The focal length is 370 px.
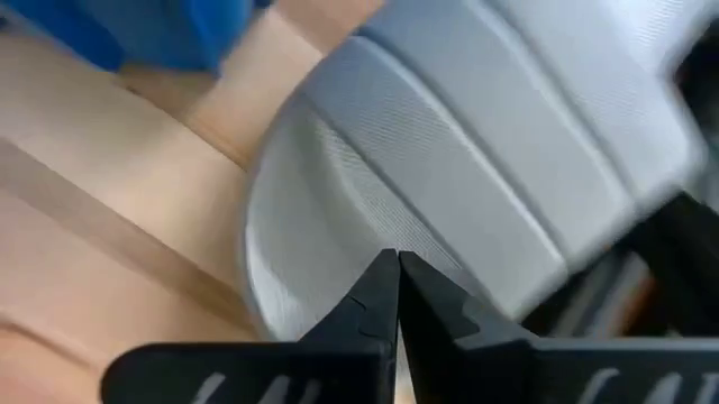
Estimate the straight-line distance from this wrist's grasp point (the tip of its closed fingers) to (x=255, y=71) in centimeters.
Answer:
8.1

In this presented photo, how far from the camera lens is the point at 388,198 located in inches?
4.01

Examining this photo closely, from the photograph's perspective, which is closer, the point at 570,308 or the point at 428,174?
the point at 428,174

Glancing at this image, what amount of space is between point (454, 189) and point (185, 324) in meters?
0.101

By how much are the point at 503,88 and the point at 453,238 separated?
0.141 ft

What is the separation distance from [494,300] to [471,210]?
0.028 m

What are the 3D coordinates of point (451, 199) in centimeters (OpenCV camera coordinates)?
(2.3, -0.1, 10.2)

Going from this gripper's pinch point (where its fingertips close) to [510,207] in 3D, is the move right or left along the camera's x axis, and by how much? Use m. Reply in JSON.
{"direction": "right", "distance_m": 0.030}

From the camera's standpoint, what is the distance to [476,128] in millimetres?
98

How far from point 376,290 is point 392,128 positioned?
4.4cm

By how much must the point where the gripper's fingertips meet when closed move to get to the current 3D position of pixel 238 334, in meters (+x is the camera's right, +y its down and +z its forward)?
(-0.056, 0.029, 0.021)

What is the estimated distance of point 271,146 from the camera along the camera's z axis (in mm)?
104

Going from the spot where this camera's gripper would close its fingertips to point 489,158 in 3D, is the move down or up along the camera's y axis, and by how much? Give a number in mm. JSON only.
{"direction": "up", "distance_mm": 30}

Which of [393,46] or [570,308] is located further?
[570,308]

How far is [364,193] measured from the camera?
0.102 metres

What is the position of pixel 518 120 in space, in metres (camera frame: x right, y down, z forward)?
(0.041, -0.022, 0.098)

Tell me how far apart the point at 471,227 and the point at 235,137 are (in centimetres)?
8.3

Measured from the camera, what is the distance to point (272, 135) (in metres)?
0.104

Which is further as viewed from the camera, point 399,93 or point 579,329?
point 579,329

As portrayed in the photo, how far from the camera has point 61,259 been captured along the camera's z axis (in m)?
0.114

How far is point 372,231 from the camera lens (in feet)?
0.342

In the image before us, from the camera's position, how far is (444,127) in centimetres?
9.8

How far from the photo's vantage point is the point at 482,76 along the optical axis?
0.096 m

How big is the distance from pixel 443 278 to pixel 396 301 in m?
0.016

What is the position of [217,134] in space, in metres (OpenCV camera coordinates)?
(-0.051, -0.023, 0.123)
